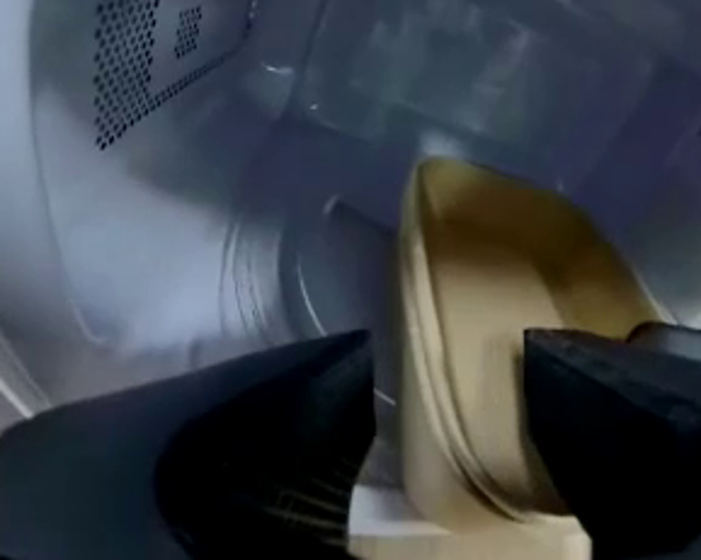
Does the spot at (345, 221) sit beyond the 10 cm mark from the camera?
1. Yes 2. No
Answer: 1. Yes
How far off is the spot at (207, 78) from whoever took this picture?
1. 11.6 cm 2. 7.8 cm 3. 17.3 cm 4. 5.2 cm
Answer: 3. 17.3 cm
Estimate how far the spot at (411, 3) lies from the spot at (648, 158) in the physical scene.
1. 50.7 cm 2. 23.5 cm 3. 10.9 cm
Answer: 2. 23.5 cm
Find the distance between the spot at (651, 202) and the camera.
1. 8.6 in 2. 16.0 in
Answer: 1. 8.6 in
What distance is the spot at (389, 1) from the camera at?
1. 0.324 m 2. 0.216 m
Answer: 2. 0.216 m
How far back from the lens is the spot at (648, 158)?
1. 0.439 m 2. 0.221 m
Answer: 2. 0.221 m
